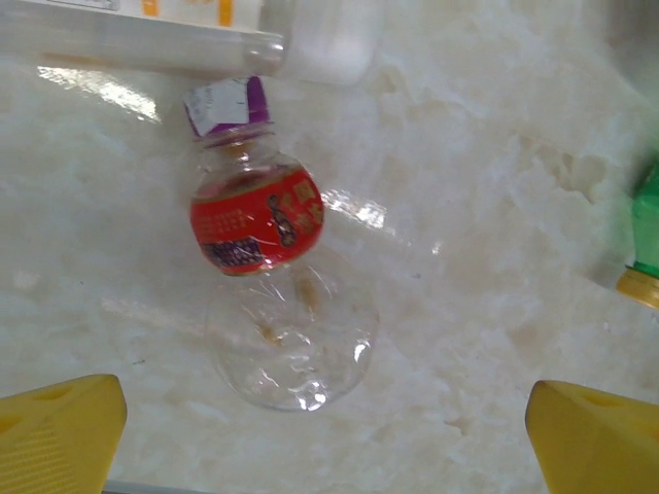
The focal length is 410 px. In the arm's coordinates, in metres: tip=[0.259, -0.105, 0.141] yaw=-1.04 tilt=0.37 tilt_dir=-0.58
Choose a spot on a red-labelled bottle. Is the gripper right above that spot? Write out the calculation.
Red-labelled bottle: pixel (270, 298)
Where the gripper would land: (263, 282)
Error right in the image ≈ 0.012 m
Error up in the image ≈ -0.029 m
Image right, in the arm's axes = (cos(yaw), sin(yaw)) = (cos(-1.04), sin(-1.04)) = (0.506, -0.862)
Image up, in the arm's axes = (-sin(yaw), cos(yaw)) = (0.862, 0.506)
Move = error right × image right + error up × image up = 0.012 × (0.506, -0.862) + (-0.029) × (0.862, 0.506) = (-0.019, -0.025) m
Goal = tip + move = (0.259, -0.105) + (-0.019, -0.025) = (0.240, -0.130) m
Distance to move = √((-0.019)² + (-0.025)²) = 0.031 m
Lined up (within 0.02 m)? 0.031 ≥ 0.02, so no
